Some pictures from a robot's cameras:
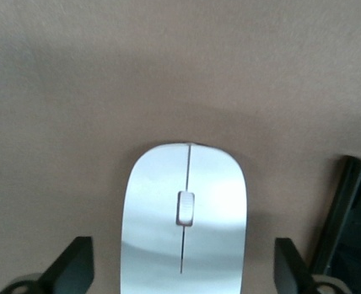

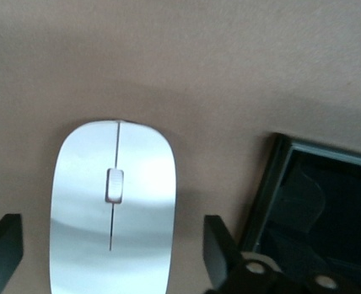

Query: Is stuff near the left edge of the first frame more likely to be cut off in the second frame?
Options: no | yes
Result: yes
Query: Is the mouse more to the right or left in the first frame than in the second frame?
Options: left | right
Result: right
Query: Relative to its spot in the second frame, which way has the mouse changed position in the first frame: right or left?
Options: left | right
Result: right
